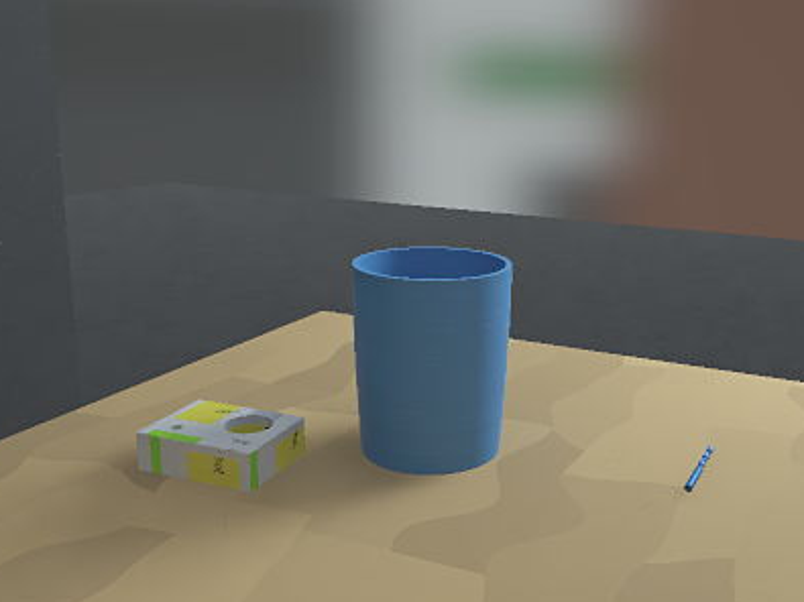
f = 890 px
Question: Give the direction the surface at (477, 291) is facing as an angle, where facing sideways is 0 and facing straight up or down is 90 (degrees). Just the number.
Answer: 0

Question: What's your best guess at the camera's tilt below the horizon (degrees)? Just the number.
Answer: 15

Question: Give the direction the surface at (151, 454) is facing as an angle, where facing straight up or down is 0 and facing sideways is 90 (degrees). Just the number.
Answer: 90

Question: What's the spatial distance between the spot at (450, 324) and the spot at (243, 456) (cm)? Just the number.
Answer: 12

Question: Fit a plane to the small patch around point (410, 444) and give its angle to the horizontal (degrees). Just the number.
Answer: 86

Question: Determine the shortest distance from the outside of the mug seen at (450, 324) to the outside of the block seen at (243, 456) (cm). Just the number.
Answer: 3

